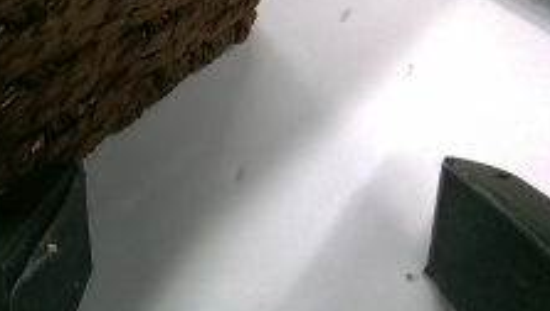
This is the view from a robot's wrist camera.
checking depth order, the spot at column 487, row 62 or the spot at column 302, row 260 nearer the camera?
the spot at column 302, row 260
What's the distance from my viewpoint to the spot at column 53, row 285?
7.3cm
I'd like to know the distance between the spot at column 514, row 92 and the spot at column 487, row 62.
1.1cm
